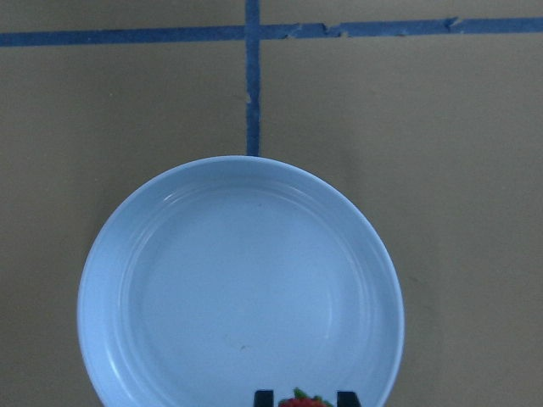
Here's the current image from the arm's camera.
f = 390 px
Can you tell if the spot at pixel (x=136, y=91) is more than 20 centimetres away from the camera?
yep
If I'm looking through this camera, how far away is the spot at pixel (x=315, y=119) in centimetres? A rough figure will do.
26 centimetres
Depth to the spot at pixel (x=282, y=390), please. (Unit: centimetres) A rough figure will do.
26 centimetres
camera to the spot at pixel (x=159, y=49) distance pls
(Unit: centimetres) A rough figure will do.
27 centimetres
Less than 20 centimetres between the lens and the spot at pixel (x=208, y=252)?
nope
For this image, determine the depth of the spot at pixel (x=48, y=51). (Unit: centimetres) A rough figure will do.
27 centimetres
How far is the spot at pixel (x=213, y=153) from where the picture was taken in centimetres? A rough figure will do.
27 centimetres
